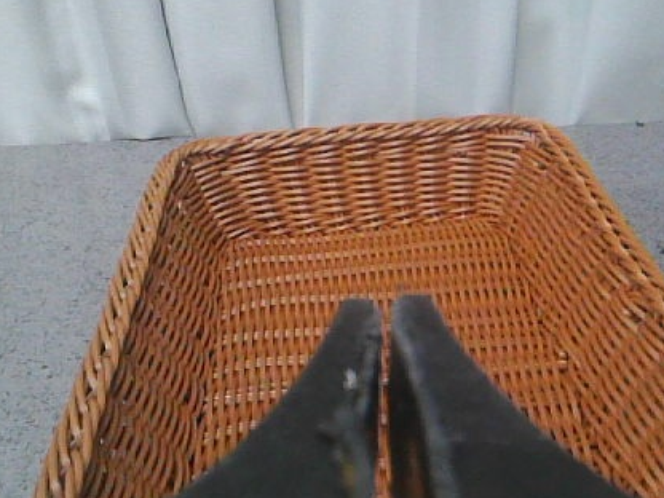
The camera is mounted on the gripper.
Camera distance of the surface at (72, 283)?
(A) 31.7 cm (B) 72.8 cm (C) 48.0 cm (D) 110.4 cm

C

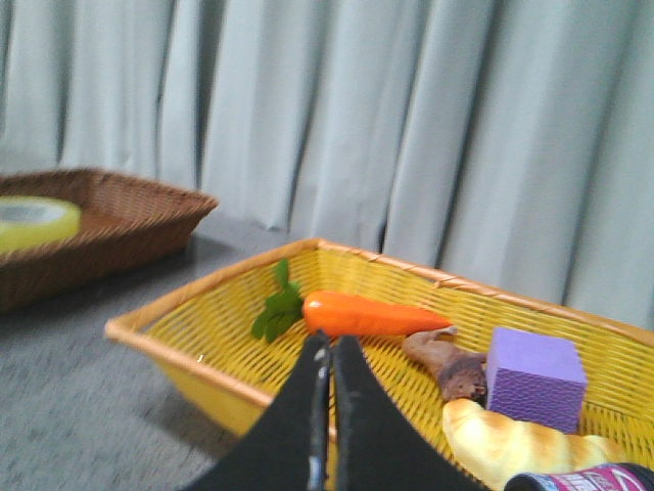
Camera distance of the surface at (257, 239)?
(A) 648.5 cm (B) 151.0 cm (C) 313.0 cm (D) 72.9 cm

D

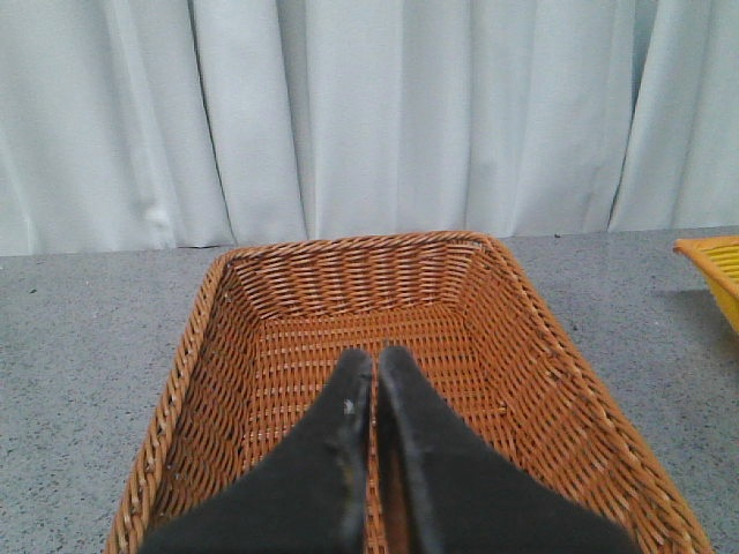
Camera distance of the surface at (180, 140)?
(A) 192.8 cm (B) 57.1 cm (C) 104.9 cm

B

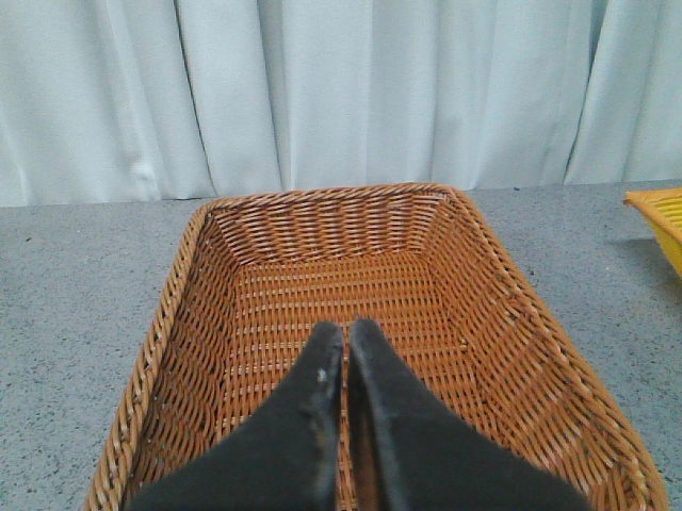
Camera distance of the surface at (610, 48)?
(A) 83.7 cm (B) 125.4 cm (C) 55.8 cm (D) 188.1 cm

C

